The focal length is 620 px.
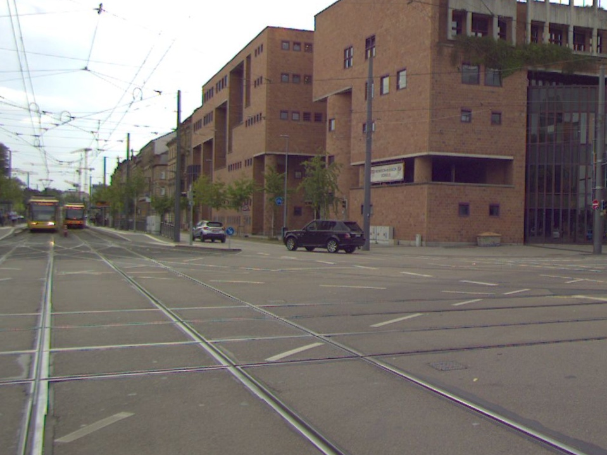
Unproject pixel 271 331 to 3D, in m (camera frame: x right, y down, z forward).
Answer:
(-0.40, 1.35, 8.67)

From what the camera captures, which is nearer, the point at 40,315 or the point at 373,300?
the point at 40,315

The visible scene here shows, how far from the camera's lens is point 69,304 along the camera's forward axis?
1165 cm

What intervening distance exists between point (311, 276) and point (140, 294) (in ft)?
16.5

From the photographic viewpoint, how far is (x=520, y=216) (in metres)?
44.9

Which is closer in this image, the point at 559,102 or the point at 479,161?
the point at 559,102

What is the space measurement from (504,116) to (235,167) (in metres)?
41.0

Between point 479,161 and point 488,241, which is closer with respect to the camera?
point 488,241

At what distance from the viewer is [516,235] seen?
4493 centimetres

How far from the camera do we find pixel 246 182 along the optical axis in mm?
66021

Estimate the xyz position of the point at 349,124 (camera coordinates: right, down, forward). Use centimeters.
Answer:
(405, -865, 5495)

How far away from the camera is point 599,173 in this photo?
3722 cm

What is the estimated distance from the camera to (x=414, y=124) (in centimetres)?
4530

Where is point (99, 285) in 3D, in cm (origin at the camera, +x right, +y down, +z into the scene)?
(-431, 120, 1463)

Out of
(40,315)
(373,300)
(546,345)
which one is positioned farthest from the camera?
(373,300)

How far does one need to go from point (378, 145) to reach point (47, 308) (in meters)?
41.0

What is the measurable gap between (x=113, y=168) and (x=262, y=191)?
15.4 metres

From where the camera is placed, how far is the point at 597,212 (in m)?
37.3

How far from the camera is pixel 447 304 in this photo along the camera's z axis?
37.0 feet

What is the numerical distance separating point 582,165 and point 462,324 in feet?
130

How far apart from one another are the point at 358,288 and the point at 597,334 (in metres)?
6.25

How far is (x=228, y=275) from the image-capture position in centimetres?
1689

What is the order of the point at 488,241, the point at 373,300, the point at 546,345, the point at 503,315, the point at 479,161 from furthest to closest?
1. the point at 479,161
2. the point at 488,241
3. the point at 373,300
4. the point at 503,315
5. the point at 546,345
